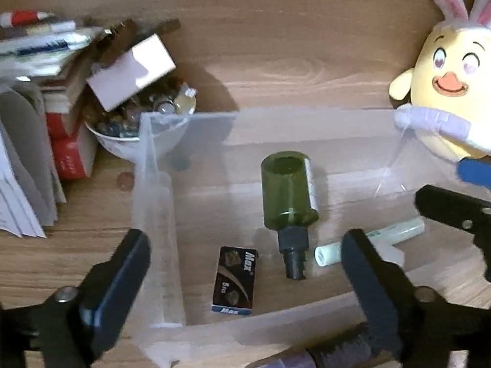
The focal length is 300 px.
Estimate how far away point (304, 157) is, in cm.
23.1
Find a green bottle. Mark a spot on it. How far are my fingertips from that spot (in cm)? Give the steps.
Where the fingertips would meet: at (245, 232), depth ≈ 13.1 cm
Green bottle: at (291, 210), depth ≈ 20.5 cm
Forward = object depth - fingertip depth = 20.5 - 13.1 = 7.4 cm
Right of the fingertips ≈ 3.2 cm
Down from the fingertips ≈ 0.4 cm
Straight-line distance = sqrt(forward^2 + right^2 + down^2) = sqrt(7.4^2 + 3.2^2 + 0.4^2) = 8.1 cm
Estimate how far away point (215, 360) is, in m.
0.154
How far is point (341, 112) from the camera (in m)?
0.250
